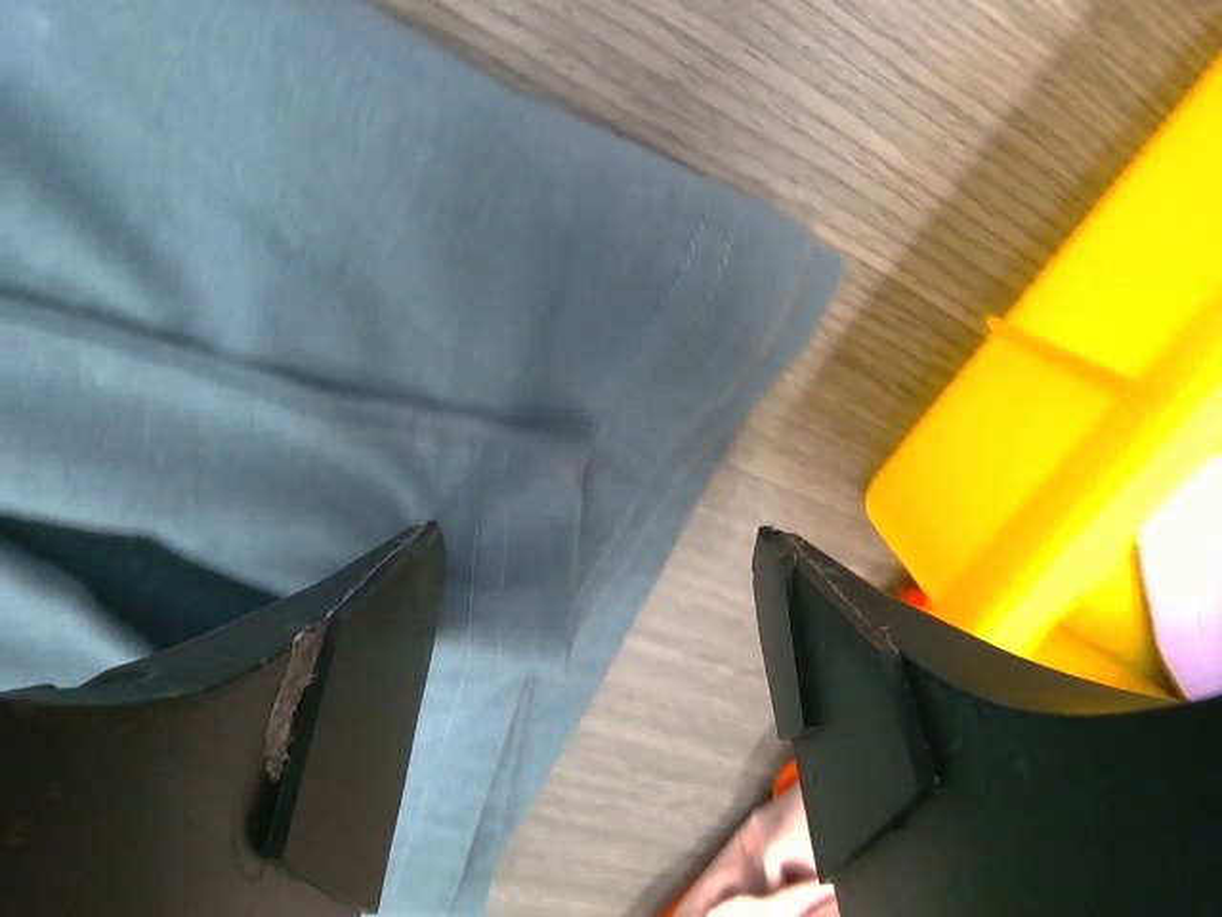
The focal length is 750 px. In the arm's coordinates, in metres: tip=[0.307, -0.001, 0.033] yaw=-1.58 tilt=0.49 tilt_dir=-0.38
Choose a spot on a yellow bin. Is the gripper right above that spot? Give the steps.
Yellow bin: at (1012, 505)
Spot straight below the gripper: (591, 522)
Gap right in the picture ≈ 0.065 m
Gap up in the picture ≈ 0.020 m
Picture right, in the arm's axes = (cos(yaw), sin(yaw)) = (cos(-1.58), sin(-1.58)) = (-0.009, -1.000)
Picture up, in the arm's axes = (-sin(yaw), cos(yaw)) = (1.000, -0.009)
Move = gap right × picture right + gap up × picture up = 0.065 × (-0.009, -1.000) + 0.020 × (1.000, -0.009) = (0.019, -0.065) m
Target = tip + move = (0.307, -0.001) + (0.019, -0.065) = (0.326, -0.066) m
Length of the move = √(0.019² + (-0.065)²) = 0.068 m
Lined up (within 0.02 m)? 0.068 ≥ 0.02, so no
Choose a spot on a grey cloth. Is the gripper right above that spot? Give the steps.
Grey cloth: at (337, 295)
Spot straight below the gripper: (591, 522)
Gap right in the picture ≈ -0.045 m
Gap up in the picture ≈ 0.049 m
Picture right, in the arm's axes = (cos(yaw), sin(yaw)) = (cos(-1.58), sin(-1.58)) = (-0.009, -1.000)
Picture up, in the arm's axes = (-sin(yaw), cos(yaw)) = (1.000, -0.009)
Move = gap right × picture right + gap up × picture up = -0.045 × (-0.009, -1.000) + 0.049 × (1.000, -0.009) = (0.049, 0.045) m
Target = tip + move = (0.307, -0.001) + (0.049, 0.045) = (0.356, 0.044) m
Length of the move = √(0.049² + 0.045²) = 0.067 m
Lined up (within 0.02 m)? 0.067 ≥ 0.02, so no
